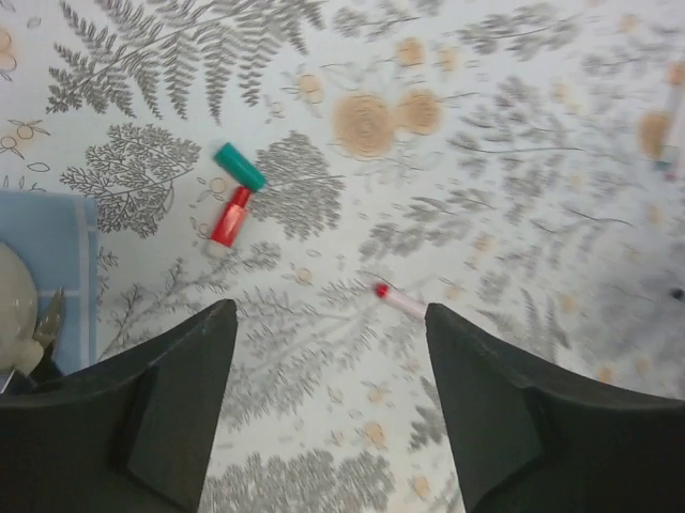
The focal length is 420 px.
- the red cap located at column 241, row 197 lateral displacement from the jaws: left: 5.1cm
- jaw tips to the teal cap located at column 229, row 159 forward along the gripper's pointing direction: 10.8cm
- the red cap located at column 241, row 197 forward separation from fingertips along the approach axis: 9.4cm
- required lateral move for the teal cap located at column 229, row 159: left
